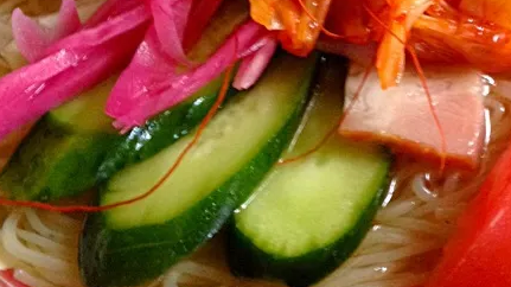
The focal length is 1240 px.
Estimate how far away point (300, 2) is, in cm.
24.9
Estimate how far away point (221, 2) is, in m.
0.261
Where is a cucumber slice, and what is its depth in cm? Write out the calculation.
Location: (192, 184)
Edge pixels: (85, 284), (315, 63)
Span in pixels = sqrt((315 - 85)**2 + (284 - 63)**2) = 319 px
Real span ~ 6.0 cm
Distance from the camera = focal length * real span / span in pixels = 1240 * 6.0 / 319 = 23.3 cm
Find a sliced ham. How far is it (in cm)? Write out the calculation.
Location: (416, 113)
Edge pixels: (345, 102), (485, 123)
Span in pixels = sqrt((485 - 345)**2 + (123 - 102)**2) = 142 px
Real span ~ 2.8 cm
Distance from the camera = focal length * real span / span in pixels = 1240 * 2.8 / 142 = 24.5 cm
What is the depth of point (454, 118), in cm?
25.2
